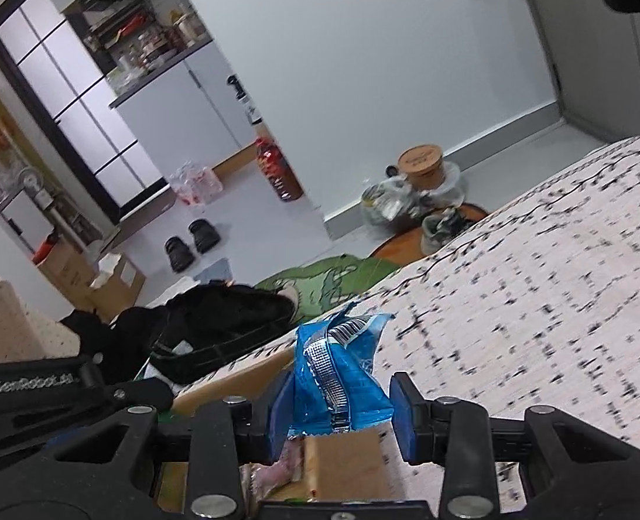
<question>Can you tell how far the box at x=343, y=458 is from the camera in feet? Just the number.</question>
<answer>0.8</answer>
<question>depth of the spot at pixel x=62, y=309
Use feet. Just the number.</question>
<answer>5.3</answer>
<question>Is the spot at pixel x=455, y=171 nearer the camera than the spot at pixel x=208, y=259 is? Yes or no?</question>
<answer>Yes</answer>
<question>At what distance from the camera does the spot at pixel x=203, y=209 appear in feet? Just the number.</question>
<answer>7.6</answer>
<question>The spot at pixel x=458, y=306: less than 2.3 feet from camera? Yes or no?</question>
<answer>Yes</answer>
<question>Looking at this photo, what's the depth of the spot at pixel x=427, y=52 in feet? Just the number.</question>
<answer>3.9</answer>
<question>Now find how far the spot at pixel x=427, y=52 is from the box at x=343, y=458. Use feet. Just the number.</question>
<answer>4.1</answer>
